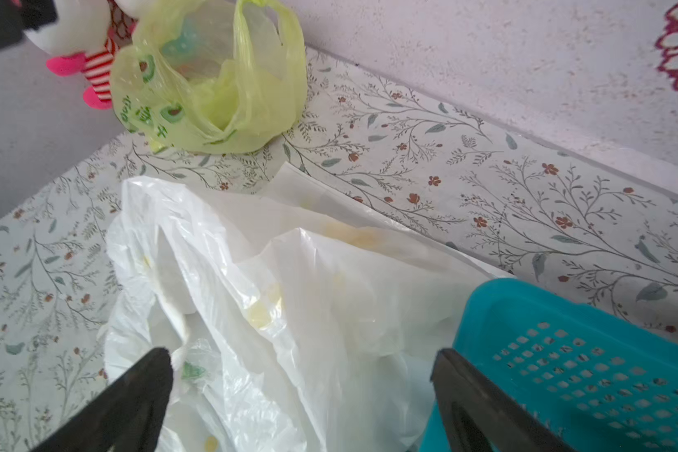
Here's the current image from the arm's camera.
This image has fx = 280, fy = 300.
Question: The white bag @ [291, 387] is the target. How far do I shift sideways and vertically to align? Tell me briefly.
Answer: Approximately 0.8 centimeters left and 9.0 centimeters down.

